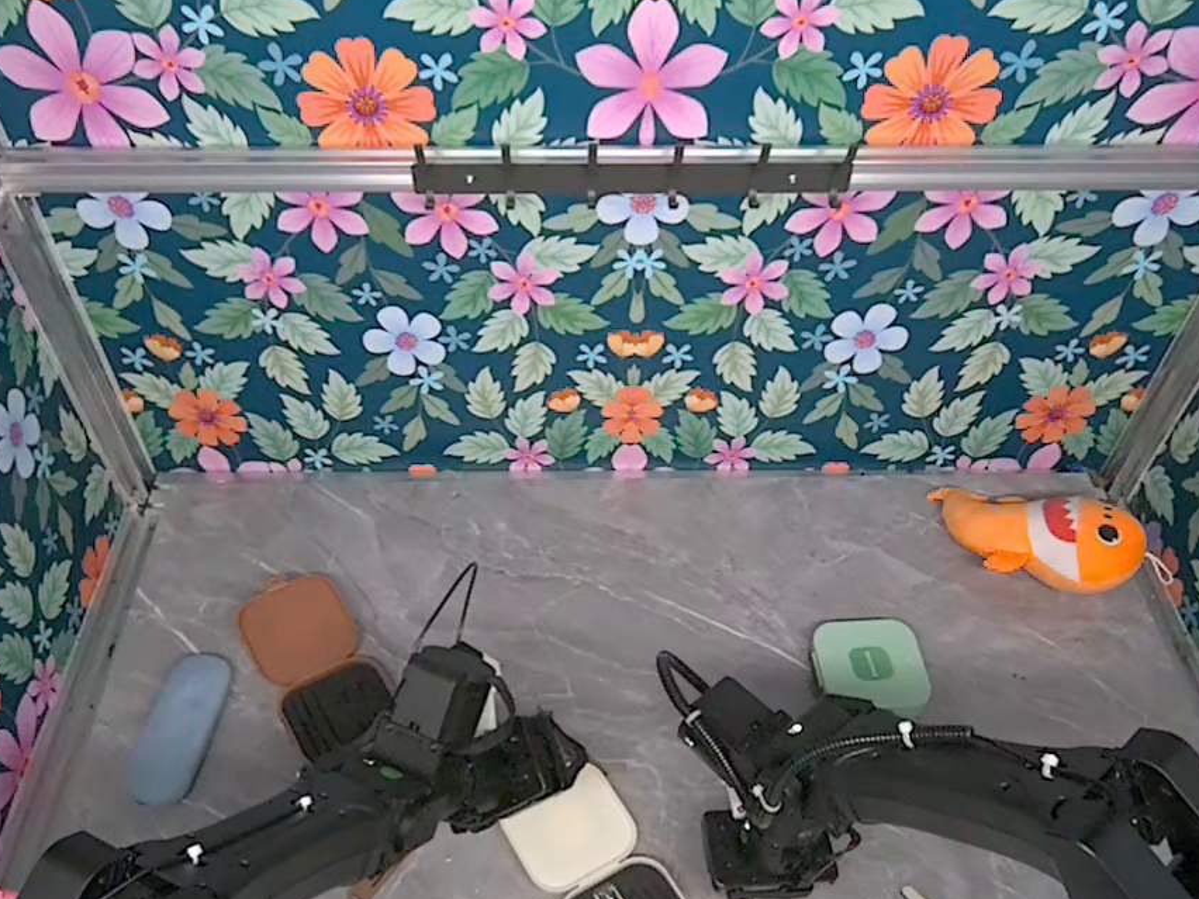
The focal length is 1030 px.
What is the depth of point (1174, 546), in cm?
117.5
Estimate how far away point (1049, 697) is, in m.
1.046
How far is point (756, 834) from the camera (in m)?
0.790
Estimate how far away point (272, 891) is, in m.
0.545
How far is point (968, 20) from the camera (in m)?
0.854
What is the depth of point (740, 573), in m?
1.145
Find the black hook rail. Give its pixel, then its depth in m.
(763, 176), 0.936 m
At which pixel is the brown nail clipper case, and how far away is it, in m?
(300, 626), 1.071 m
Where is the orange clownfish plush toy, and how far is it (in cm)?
(1067, 540), 106.0 cm
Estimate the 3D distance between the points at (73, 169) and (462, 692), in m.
0.628
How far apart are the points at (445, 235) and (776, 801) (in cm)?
64.7
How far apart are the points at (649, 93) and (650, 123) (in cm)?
2.9
